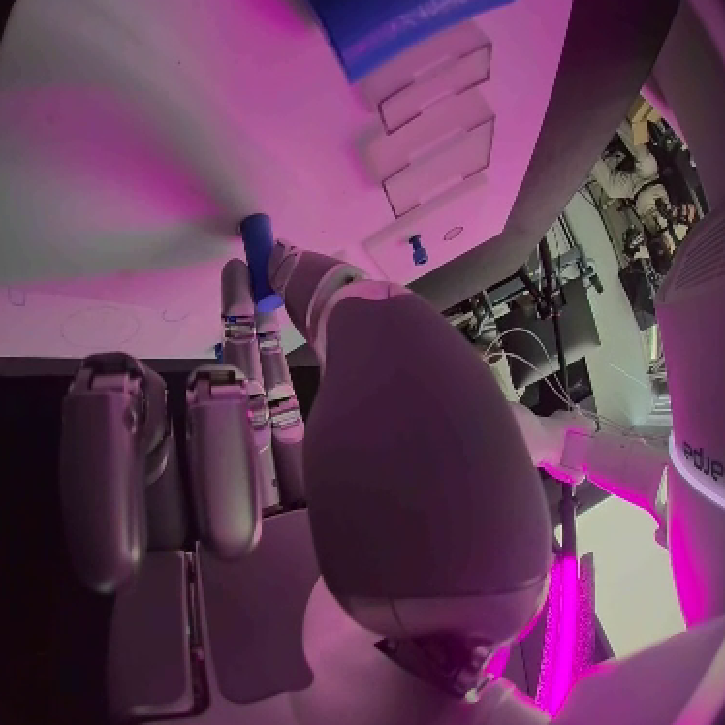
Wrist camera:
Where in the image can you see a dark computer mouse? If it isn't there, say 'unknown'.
unknown

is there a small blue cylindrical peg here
Yes.

